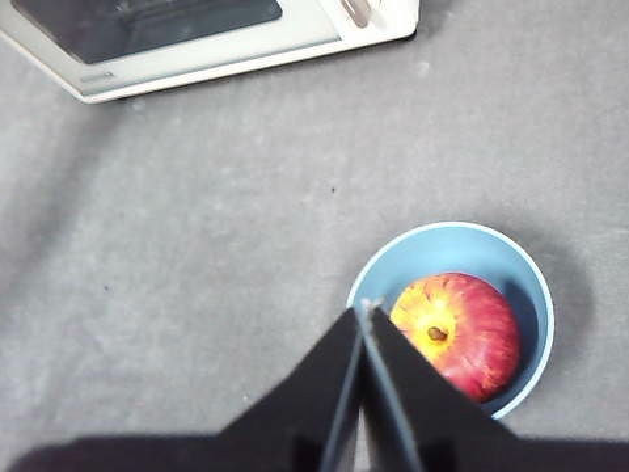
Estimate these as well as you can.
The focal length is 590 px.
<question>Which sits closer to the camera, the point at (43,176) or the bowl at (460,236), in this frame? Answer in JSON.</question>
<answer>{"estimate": "bowl at (460,236)"}</answer>
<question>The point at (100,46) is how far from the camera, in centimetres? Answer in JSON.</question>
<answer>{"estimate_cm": 55.9}</answer>
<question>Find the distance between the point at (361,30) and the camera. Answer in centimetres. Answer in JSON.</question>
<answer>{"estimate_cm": 47.3}</answer>
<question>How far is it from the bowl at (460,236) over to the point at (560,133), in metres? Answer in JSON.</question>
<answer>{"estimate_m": 0.120}</answer>
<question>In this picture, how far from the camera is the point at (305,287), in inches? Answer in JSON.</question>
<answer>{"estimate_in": 17.5}</answer>
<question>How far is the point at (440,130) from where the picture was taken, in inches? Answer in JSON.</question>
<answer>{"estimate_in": 17.7}</answer>
